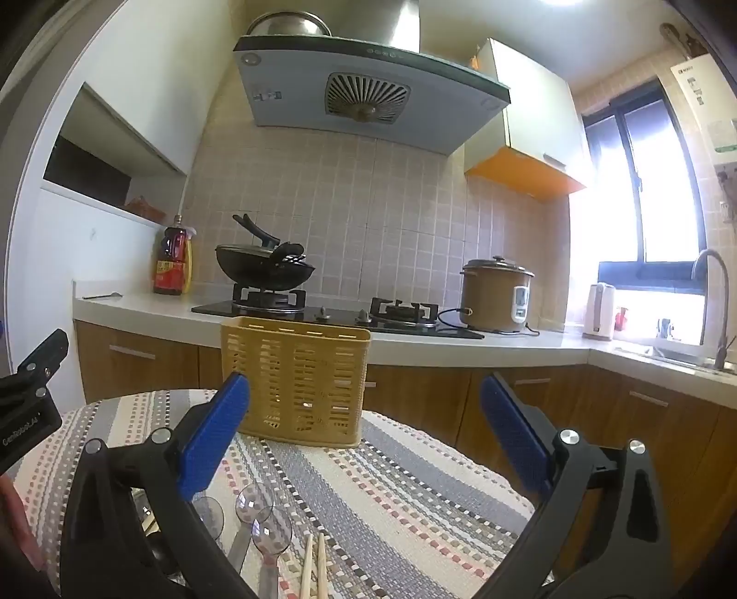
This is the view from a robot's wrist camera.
the round tabletop at (415, 498) depth from viewpoint (centimeters) = 23.5
lens-to-pixel (297, 536) distance (centimeters) = 17.1
pixel (241, 294) vs pixel (486, 373) farther = pixel (241, 294)
